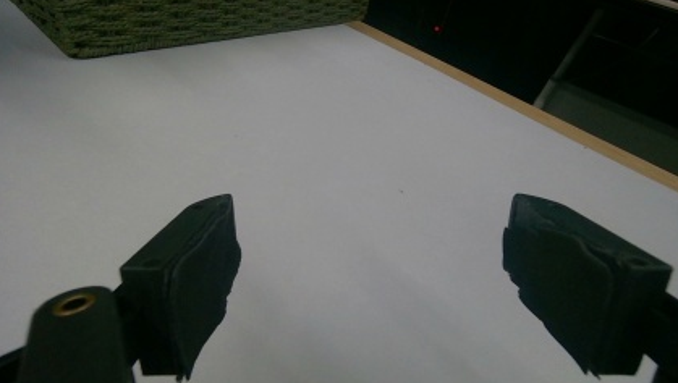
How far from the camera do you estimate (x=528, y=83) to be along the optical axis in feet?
5.09

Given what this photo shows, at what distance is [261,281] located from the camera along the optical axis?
0.17 m

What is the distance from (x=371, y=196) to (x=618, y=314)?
0.17 m

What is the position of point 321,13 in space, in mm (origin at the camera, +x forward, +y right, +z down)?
(443, -23, -225)

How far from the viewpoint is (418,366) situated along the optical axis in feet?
0.51

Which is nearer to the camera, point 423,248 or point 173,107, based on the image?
point 423,248

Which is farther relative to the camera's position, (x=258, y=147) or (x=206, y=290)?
(x=258, y=147)

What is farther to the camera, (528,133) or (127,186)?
(528,133)

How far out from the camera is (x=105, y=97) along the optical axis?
249mm

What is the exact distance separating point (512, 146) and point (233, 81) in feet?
0.85

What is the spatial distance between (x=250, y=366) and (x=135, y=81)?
240 mm

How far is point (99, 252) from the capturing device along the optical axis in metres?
0.16

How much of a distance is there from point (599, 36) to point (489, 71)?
1.403 feet

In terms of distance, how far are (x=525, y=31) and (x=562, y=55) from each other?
0.615 ft

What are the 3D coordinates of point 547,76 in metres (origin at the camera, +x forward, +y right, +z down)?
(1.490, 0.891, -0.491)

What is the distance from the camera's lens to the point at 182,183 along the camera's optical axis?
0.20 m

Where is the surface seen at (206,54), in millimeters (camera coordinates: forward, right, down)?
(333, -126, -131)

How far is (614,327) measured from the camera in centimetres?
6.4

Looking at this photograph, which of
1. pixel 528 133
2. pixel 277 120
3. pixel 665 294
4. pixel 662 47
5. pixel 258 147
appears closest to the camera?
pixel 665 294

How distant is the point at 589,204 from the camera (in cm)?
27.9

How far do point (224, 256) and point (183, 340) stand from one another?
0.02 m

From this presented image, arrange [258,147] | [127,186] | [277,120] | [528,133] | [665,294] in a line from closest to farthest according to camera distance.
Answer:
1. [665,294]
2. [127,186]
3. [258,147]
4. [277,120]
5. [528,133]

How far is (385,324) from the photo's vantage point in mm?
166
